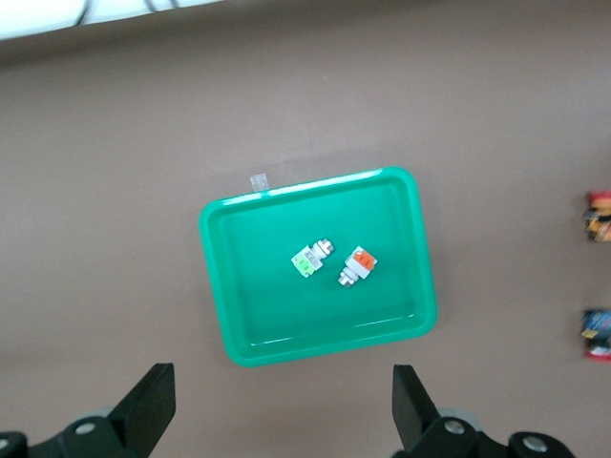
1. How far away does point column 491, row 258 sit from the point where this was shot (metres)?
about 0.589 m
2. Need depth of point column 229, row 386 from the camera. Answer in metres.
about 0.610 m
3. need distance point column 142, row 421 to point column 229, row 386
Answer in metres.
about 0.531 m
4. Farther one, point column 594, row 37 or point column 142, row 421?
point column 594, row 37
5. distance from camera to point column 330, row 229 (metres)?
about 0.584 m
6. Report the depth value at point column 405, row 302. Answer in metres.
about 0.594 m
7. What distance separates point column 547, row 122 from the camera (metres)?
about 0.569 m
